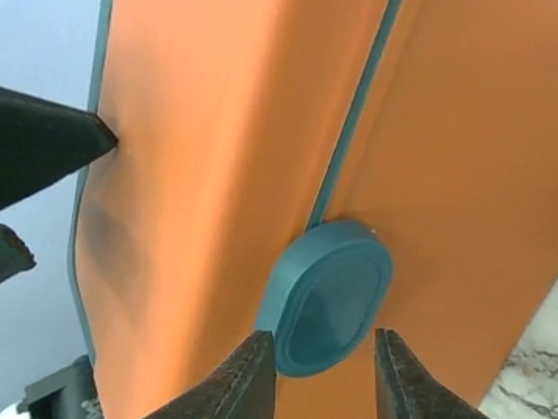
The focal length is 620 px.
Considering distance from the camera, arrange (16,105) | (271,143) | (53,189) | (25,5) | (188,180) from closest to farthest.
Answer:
(271,143) < (188,180) < (16,105) < (25,5) < (53,189)

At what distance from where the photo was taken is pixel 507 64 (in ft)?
0.507

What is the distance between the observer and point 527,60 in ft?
0.514

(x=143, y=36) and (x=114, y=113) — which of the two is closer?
(x=143, y=36)

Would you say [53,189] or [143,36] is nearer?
[143,36]

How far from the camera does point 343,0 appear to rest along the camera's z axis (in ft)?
0.410

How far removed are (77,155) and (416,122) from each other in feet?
0.441

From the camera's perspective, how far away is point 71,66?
25.09 inches

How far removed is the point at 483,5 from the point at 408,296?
89mm

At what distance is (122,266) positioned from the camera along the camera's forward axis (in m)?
0.218

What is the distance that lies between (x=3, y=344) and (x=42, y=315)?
1.98 inches

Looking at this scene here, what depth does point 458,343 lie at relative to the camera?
0.222 m

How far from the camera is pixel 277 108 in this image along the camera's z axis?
0.442 feet

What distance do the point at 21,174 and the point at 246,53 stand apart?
0.142 m

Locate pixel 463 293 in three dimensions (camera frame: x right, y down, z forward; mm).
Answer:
(63, 29, 204)

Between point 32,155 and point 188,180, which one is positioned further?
point 32,155

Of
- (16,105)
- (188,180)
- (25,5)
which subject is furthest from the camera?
(25,5)

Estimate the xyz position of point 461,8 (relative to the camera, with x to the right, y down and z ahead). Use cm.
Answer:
(4.1, -4.5, 13.9)

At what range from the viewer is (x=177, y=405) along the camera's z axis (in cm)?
9.7

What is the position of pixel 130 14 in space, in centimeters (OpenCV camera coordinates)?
(-4.8, -6.4, 21.5)

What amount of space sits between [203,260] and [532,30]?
0.101 meters

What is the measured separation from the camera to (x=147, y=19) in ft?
0.645

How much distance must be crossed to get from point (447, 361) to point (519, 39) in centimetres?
12.6
